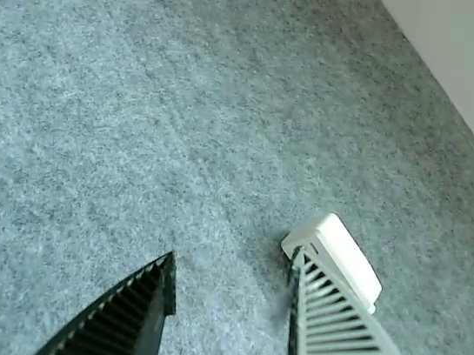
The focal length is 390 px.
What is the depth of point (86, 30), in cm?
23.0
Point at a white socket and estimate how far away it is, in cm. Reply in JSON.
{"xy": [335, 256], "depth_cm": 20.0}
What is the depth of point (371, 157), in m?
0.290
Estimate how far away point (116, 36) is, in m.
0.237
